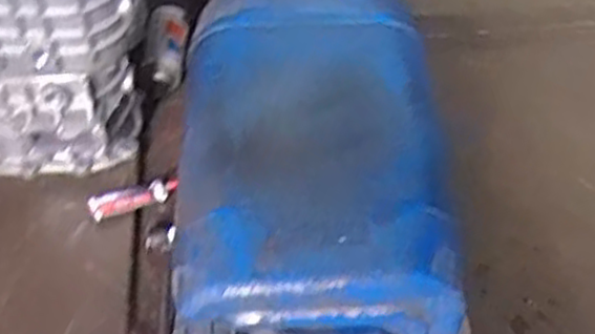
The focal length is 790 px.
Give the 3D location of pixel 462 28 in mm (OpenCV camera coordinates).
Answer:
(397, -332, 1900)

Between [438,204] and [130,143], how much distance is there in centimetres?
49.6

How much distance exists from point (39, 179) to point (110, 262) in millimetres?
187

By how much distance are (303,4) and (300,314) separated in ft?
1.283

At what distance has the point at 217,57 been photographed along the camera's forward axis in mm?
898

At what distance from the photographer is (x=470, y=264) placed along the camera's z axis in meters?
1.470

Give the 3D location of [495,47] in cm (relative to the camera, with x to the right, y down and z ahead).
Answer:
(49.0, -29.4, 194.3)

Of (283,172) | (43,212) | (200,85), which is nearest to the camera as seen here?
(283,172)

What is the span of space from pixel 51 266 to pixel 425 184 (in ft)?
1.573

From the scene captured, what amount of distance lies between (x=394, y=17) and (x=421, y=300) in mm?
364

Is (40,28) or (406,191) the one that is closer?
(406,191)

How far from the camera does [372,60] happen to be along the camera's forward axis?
880 mm

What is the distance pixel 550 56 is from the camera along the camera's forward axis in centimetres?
195.9

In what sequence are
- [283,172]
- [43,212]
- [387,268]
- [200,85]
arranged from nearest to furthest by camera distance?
[387,268]
[283,172]
[200,85]
[43,212]

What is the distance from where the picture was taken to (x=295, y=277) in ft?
2.321

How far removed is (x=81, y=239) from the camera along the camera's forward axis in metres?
0.992

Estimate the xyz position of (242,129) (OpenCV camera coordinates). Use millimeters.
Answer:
(-57, -39, 827)

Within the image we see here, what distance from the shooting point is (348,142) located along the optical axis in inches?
31.93

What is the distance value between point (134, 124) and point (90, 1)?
0.273m

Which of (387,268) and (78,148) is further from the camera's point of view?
(78,148)

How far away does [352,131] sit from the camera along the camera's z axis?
2.687ft

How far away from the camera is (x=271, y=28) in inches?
36.07
